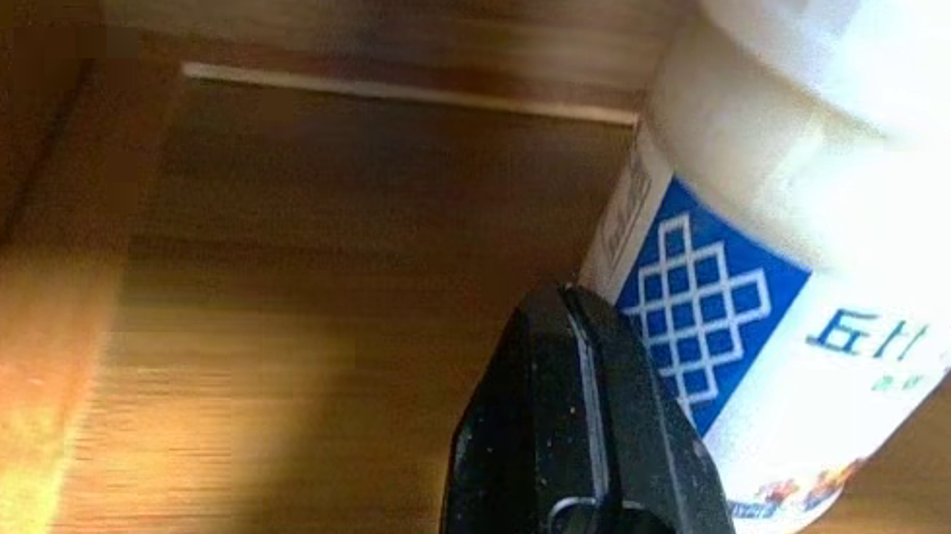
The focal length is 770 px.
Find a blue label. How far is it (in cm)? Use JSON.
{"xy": [707, 294], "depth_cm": 9.6}
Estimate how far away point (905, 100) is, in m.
0.08
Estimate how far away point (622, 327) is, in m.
0.09
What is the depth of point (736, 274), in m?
0.09
